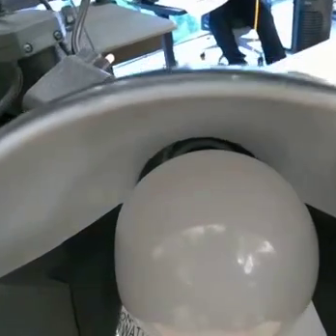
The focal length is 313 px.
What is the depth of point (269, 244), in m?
0.070
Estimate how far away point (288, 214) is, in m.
0.075
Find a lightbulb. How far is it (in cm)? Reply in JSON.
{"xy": [217, 238], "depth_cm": 7.1}
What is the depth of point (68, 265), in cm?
6.4
